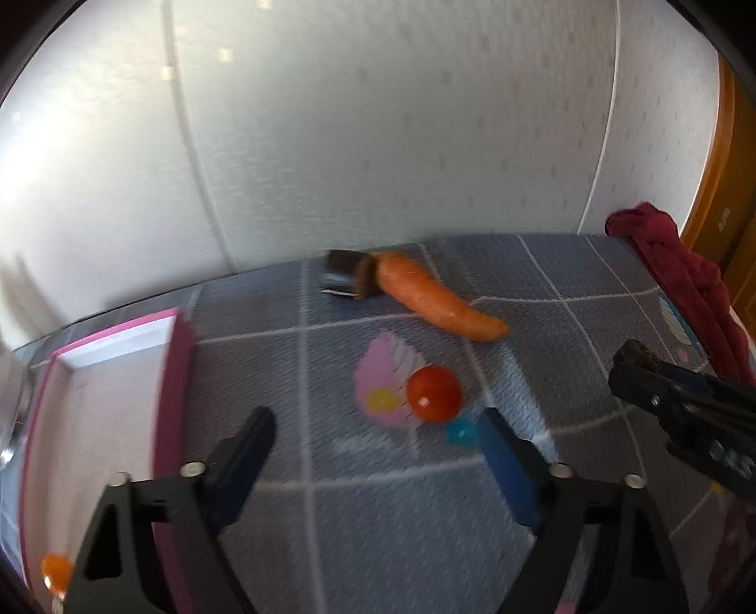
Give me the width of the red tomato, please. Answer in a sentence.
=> The physical width of the red tomato comes out to 0.029 m.
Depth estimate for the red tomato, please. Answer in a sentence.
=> The estimated depth of the red tomato from the camera is 0.136 m.
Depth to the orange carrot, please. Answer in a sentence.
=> The orange carrot is at a depth of 0.179 m.
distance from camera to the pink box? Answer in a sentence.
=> Along the camera's viewing axis, the pink box is 0.147 m out.
